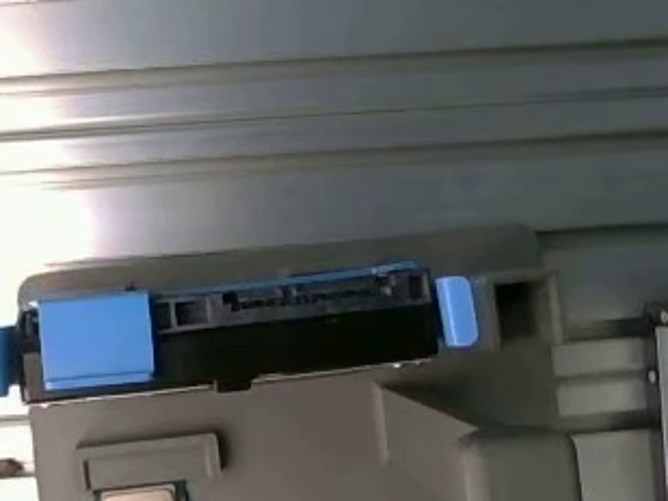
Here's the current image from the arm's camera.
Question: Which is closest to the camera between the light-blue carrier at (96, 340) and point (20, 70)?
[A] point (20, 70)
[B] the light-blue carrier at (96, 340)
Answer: B

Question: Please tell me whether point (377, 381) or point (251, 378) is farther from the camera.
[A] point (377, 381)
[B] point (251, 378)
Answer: A

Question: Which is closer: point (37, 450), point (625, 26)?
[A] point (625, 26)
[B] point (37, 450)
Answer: B

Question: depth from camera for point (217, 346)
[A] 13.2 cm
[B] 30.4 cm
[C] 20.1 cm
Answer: C

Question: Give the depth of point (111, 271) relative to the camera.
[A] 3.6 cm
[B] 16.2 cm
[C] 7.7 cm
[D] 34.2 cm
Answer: D

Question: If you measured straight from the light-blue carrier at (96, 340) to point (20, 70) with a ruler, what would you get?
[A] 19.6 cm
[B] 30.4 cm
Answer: A

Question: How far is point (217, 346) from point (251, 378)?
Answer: 1.1 cm

